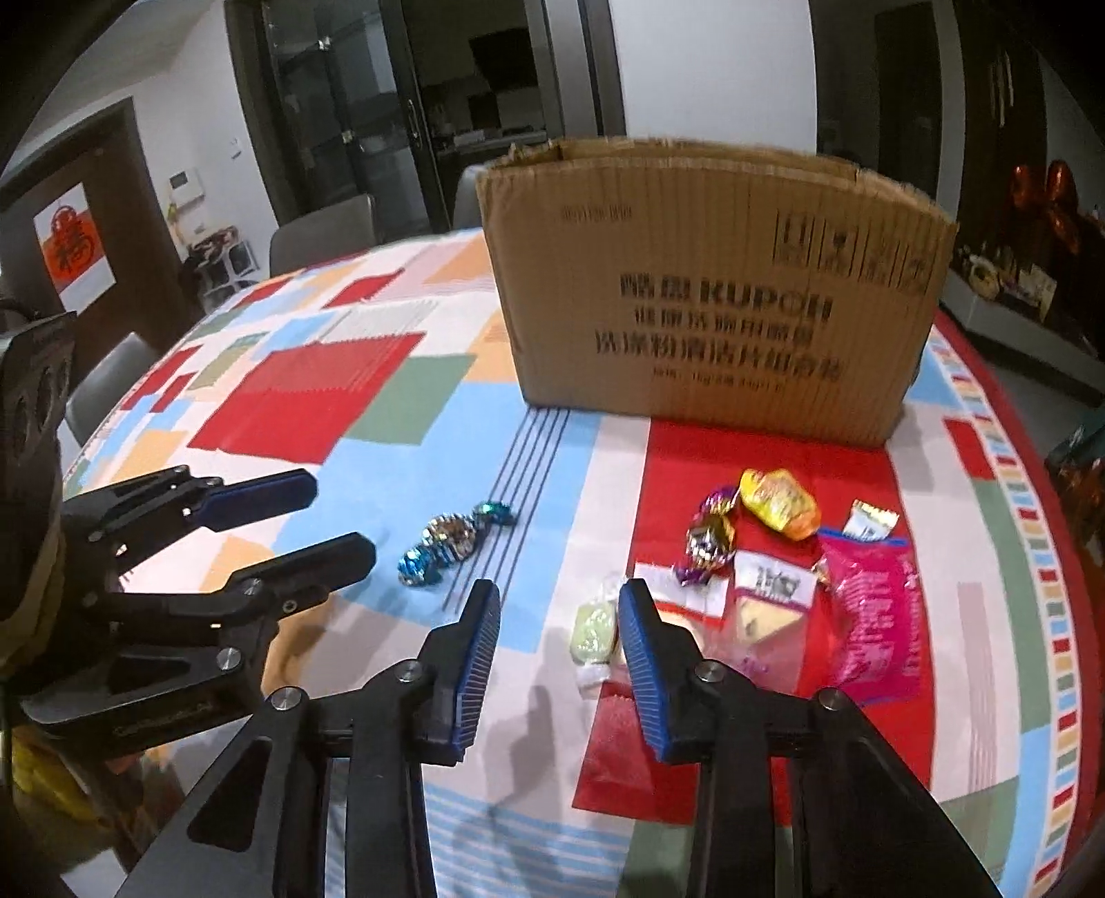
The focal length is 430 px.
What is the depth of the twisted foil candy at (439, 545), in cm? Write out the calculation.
True size: about 6.2 cm
Endpoints: (398, 578), (497, 501)
Apparent size = sqrt((497 - 398)^2 + (578 - 501)^2) = 125 px
Distance = focal length * true size / apparent size = 430 * 6.2 / 125 = 21.3 cm
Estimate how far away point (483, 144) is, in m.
2.449
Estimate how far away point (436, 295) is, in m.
0.435
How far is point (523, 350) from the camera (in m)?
0.234
